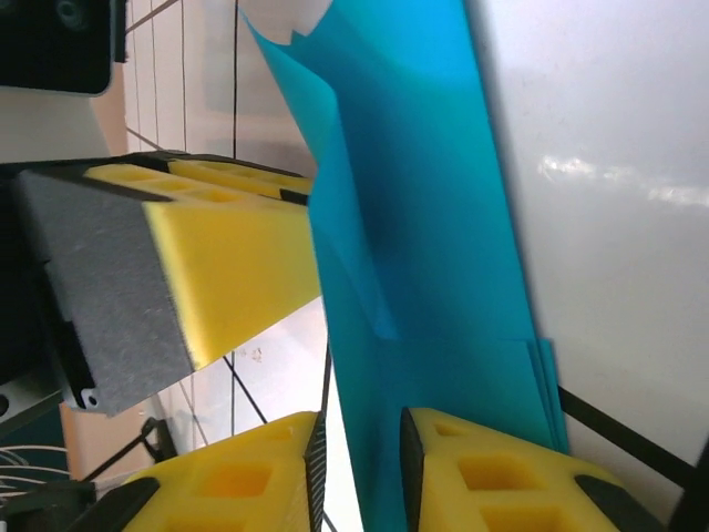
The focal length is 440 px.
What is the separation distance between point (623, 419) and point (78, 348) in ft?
0.408

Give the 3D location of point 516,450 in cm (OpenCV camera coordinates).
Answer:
(2.6, 2.9, 7.0)

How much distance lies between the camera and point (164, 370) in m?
0.093

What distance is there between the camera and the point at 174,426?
467 millimetres

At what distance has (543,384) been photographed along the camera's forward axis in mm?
78

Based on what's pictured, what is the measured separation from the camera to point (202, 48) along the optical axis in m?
0.233

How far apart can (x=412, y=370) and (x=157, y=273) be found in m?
0.061

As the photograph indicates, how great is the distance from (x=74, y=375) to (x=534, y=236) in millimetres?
117

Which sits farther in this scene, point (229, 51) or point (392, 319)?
point (229, 51)

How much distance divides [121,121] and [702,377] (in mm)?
630

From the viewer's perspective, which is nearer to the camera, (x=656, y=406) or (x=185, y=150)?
(x=656, y=406)

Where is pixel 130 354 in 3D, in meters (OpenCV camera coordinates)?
(-0.049, 0.018, 0.095)

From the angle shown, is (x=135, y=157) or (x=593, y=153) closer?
(x=593, y=153)

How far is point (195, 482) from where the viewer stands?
65 millimetres

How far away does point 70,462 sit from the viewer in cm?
68.5

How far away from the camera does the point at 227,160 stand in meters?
0.147

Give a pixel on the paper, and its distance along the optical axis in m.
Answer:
[432,222], 0.095 m

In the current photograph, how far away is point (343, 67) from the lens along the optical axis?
0.115m
